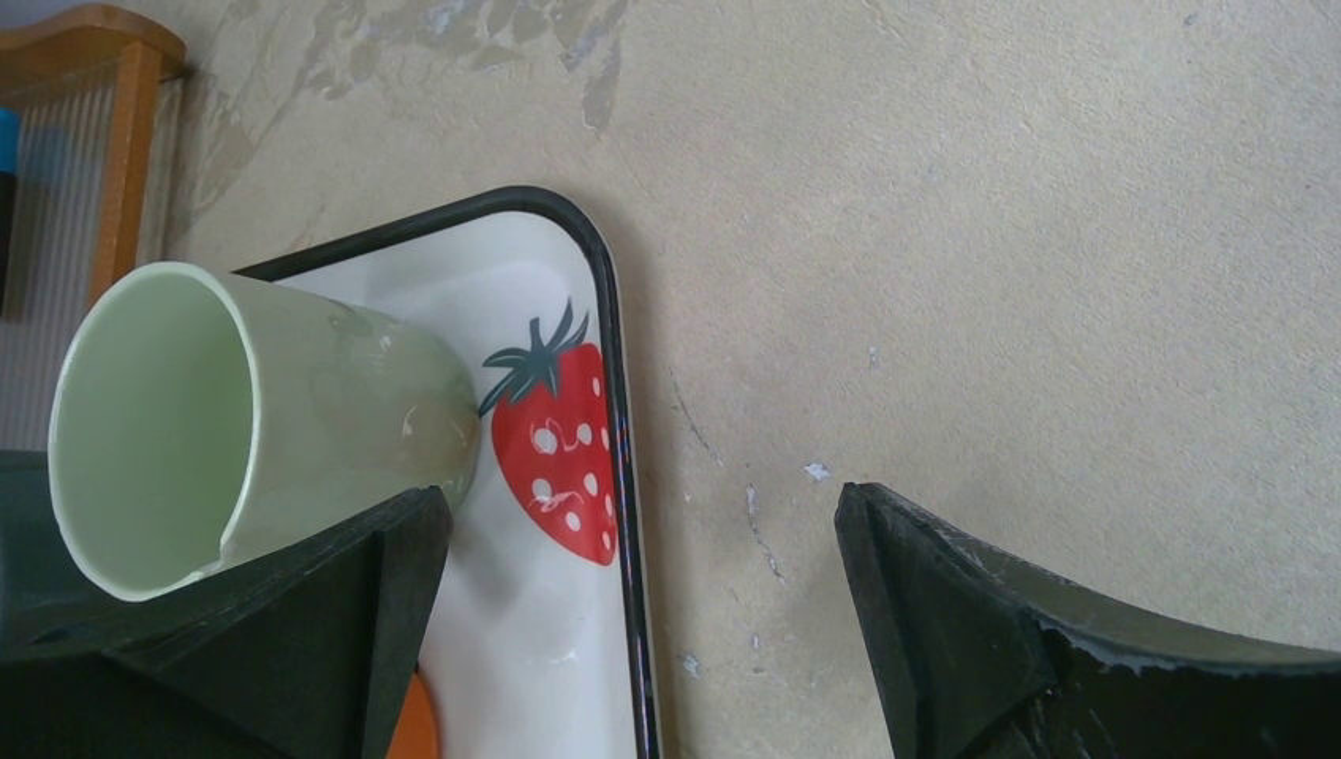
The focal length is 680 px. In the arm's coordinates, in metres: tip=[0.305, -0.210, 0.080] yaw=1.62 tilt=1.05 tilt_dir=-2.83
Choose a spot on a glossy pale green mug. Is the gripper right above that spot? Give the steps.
Glossy pale green mug: at (263, 407)
Spot straight below the gripper: (739, 500)
Gap right in the image ≈ -0.085 m
Gap up in the image ≈ 0.020 m
Image right, in the arm's axes = (cos(yaw), sin(yaw)) = (cos(1.62), sin(1.62)) = (-0.049, 0.999)
Image up, in the arm's axes = (-sin(yaw), cos(yaw)) = (-0.999, -0.049)
Move = gap right × image right + gap up × image up = -0.085 × (-0.049, 0.999) + 0.020 × (-0.999, -0.049) = (-0.016, -0.086) m
Goal = tip + move = (0.305, -0.210) + (-0.016, -0.086) = (0.289, -0.296) m
Length of the move = √((-0.016)² + (-0.086)²) = 0.087 m
Lined up (within 0.02 m)? 0.087 ≥ 0.02, so no
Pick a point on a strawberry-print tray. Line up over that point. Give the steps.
Strawberry-print tray: at (486, 269)
Spot straight below the gripper: (739, 500)
Gap right in the image ≈ -0.091 m
Gap up in the image ≈ 0.081 m
Image right, in the arm's axes = (cos(yaw), sin(yaw)) = (cos(1.62), sin(1.62)) = (-0.049, 0.999)
Image up, in the arm's axes = (-sin(yaw), cos(yaw)) = (-0.999, -0.049)
Move = gap right × image right + gap up × image up = -0.091 × (-0.049, 0.999) + 0.081 × (-0.999, -0.049) = (-0.076, -0.095) m
Goal = tip + move = (0.305, -0.210) + (-0.076, -0.095) = (0.229, -0.305) m
Length of the move = √((-0.076)² + (-0.095)²) = 0.122 m
Lined up before moving (within 0.02 m)? 0.122 ≥ 0.02, so no
